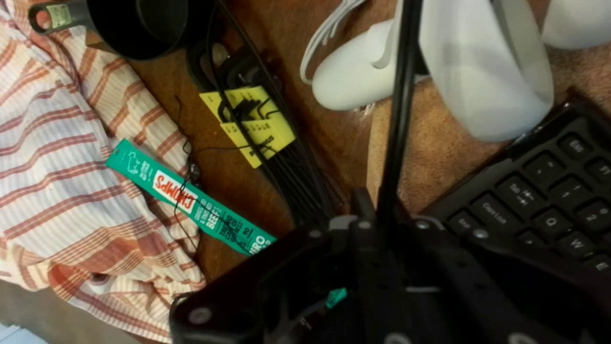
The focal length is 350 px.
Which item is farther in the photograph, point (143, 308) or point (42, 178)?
point (143, 308)

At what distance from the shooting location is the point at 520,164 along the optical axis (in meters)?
0.20

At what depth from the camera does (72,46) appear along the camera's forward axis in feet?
1.05

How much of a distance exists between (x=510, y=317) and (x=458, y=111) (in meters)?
0.09

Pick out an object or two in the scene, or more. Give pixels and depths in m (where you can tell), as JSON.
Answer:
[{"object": "green wrapper", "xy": [205, 217], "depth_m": 0.307}, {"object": "keyboard", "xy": [553, 191], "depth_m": 0.197}, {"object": "cable", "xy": [403, 114]}, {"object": "striped cloth", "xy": [61, 167], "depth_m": 0.311}]

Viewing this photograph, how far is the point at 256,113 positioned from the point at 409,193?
125 mm

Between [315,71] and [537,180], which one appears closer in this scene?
[537,180]

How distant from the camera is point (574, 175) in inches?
7.50

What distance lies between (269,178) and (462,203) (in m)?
0.14

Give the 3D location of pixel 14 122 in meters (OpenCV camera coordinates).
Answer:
(-0.282, -0.049, 0.337)

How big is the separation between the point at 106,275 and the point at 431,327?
35.9cm

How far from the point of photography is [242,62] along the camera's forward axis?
0.26m

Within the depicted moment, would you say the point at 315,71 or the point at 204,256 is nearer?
the point at 315,71

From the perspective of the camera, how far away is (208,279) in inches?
14.54

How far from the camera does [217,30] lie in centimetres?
26.5

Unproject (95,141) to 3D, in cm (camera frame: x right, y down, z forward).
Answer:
(-20.0, -3.0, 33.0)

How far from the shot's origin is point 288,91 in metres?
0.26

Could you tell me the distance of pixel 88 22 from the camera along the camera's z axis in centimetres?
26.6
